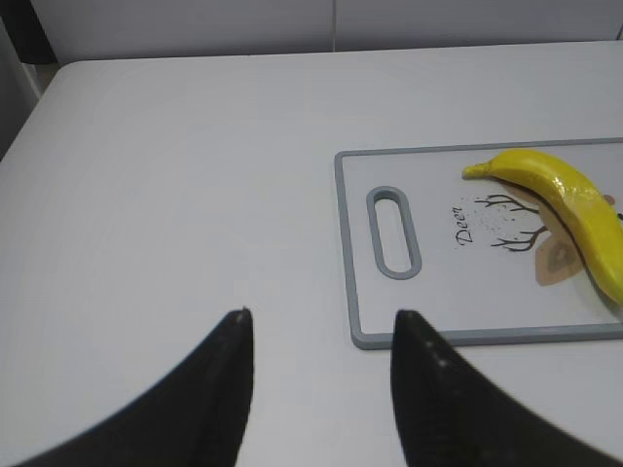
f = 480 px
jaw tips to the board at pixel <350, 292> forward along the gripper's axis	0.255 metres
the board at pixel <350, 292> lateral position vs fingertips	0.028 metres right
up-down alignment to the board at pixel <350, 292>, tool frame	0.126 metres down
